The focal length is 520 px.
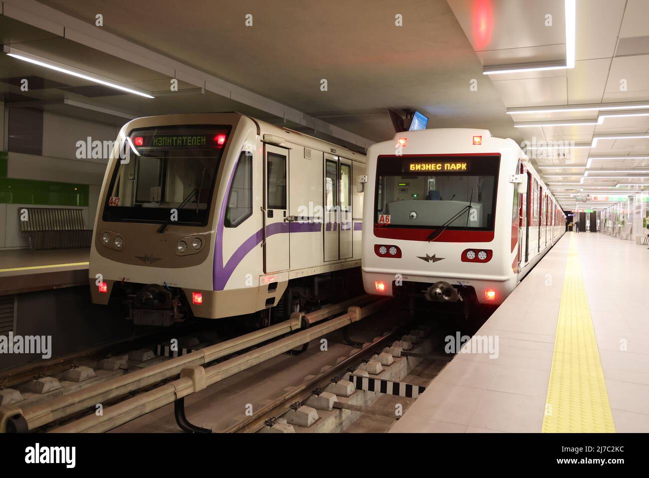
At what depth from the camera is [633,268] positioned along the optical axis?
43.3 ft

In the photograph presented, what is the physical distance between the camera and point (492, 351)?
195 inches

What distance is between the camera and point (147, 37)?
26.3ft

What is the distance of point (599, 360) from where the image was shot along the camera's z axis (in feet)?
15.3

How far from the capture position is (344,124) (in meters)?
15.0

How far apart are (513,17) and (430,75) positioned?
3.49 meters

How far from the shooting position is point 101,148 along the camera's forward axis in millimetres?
14805

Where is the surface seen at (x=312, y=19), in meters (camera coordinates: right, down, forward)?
(-0.17, -3.01, 7.17)

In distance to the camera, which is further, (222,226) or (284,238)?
(284,238)

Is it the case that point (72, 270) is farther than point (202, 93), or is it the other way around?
point (202, 93)

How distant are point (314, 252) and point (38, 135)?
8360mm

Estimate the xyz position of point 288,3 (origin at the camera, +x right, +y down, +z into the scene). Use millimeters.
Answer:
(-460, -2991, 6656)

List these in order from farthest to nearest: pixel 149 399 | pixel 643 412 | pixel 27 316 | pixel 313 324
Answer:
pixel 313 324 → pixel 27 316 → pixel 149 399 → pixel 643 412

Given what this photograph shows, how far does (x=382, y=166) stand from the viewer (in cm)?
769

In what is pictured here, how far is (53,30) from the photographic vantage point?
274 inches

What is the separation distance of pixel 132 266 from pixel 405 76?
20.5 ft

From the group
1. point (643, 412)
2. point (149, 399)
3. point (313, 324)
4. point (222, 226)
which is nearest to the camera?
point (643, 412)

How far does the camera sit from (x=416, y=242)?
7395 millimetres

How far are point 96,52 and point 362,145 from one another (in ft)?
35.8

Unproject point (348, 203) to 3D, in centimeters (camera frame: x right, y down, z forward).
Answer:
(44, -64, 947)

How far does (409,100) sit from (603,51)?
4759 mm

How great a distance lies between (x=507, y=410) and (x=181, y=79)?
796cm

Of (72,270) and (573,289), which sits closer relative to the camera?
(72,270)
